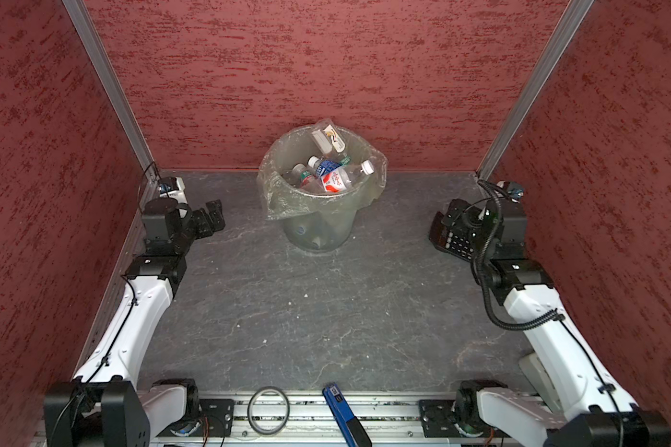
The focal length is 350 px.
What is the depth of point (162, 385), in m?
0.649
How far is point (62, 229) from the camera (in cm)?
81.9
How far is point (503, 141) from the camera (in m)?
1.152
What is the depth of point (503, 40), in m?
0.901
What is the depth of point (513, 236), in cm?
58.3
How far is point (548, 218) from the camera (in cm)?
94.7
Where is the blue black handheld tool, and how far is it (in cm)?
(360, 445), 69.6 cm
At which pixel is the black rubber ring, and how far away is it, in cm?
(288, 405), 76.1 cm
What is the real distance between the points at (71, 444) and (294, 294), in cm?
60.2
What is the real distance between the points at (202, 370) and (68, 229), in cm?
47.5
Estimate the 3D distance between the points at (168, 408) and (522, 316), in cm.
58.9
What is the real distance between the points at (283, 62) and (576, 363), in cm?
87.2
